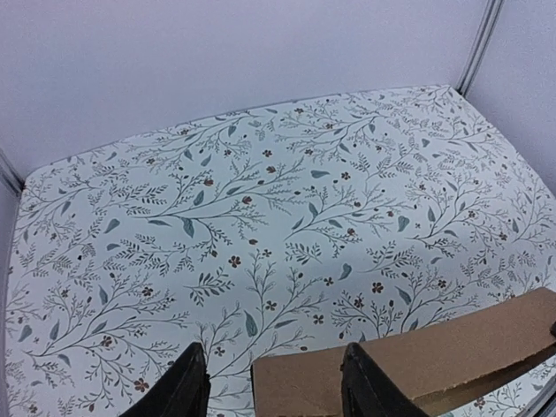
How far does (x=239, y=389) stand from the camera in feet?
1.005

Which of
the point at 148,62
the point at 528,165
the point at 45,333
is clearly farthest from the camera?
the point at 528,165

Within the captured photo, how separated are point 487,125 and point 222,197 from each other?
0.677m

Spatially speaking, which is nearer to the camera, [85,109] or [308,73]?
[85,109]

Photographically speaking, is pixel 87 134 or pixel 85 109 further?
pixel 87 134

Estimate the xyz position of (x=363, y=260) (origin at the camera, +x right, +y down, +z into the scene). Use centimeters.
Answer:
(12.1, 7.3, 41.0)

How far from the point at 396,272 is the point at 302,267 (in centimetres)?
13.5

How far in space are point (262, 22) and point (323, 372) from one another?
525 mm

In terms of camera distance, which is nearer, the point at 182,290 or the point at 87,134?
the point at 182,290

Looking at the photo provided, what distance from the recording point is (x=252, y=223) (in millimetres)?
440

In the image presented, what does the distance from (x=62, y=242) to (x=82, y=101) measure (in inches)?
10.07

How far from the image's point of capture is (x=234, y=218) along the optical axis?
1.460ft

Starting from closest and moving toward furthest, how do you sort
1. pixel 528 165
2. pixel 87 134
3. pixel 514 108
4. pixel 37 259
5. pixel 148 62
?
1. pixel 37 259
2. pixel 148 62
3. pixel 87 134
4. pixel 528 165
5. pixel 514 108

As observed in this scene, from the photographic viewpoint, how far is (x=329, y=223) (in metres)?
0.444

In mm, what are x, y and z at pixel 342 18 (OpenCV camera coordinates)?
(127, -369, 497)

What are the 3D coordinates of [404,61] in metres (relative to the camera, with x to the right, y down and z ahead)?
(0.306, -0.352, 0.624)

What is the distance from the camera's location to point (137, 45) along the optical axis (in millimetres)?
416

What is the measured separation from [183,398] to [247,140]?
0.512 m

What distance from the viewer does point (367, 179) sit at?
0.499 m

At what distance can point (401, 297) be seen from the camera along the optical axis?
37.8cm

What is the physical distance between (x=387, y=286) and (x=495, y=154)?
456 mm

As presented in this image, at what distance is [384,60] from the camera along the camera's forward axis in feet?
1.994

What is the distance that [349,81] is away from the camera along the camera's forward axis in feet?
2.067
